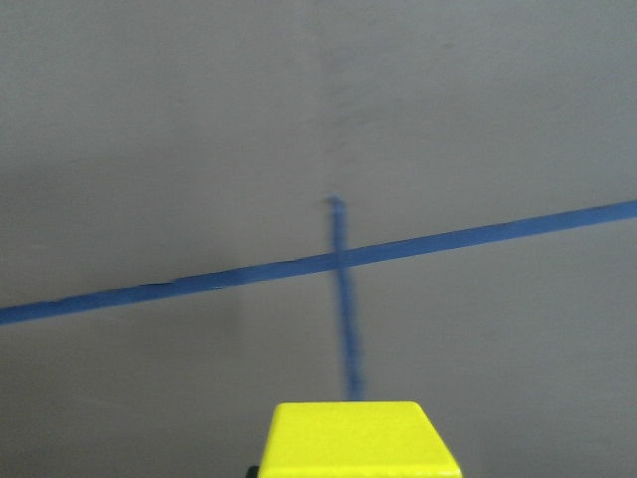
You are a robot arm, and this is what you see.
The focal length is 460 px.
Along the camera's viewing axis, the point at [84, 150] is 258 mm out.
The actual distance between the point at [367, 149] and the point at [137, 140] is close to 129 mm.
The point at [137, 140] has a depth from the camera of 259 mm.
